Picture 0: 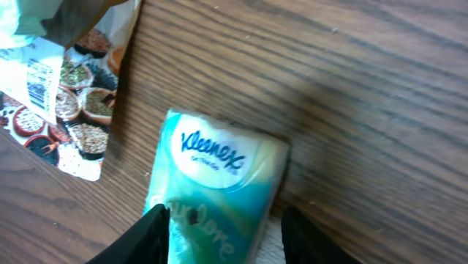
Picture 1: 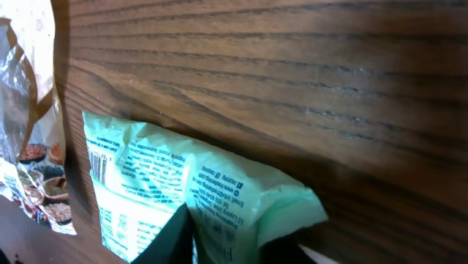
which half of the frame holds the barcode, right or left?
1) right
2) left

2

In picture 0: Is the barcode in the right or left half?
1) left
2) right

1

